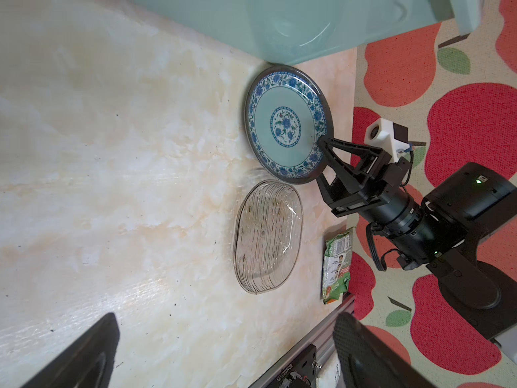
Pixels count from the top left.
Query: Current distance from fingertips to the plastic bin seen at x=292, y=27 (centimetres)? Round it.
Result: Something like 24 centimeters.
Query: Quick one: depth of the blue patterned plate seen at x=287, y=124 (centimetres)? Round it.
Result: Its depth is about 33 centimeters.
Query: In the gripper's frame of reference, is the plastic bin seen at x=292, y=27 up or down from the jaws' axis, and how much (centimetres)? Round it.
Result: The up/down offset of the plastic bin seen at x=292, y=27 from the tool axis, in the gripper frame, is 13 centimeters up.
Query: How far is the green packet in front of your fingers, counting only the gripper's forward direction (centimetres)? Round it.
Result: 30 centimeters forward.
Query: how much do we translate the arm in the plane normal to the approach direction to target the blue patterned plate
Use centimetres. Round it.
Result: 10 centimeters to the right and 3 centimeters up, roughly.
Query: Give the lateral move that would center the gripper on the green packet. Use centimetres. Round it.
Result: Approximately 24 centimeters to the right.
